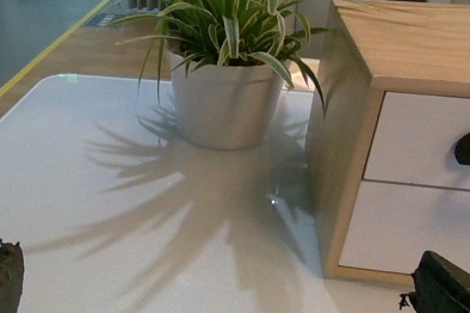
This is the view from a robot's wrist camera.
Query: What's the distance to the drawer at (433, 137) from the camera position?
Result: 14.3 inches
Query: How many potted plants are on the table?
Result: There is one potted plant on the table.
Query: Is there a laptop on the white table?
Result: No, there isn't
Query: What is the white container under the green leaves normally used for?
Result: Holding a growing plant
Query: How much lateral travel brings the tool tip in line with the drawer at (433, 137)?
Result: 7.6 inches right
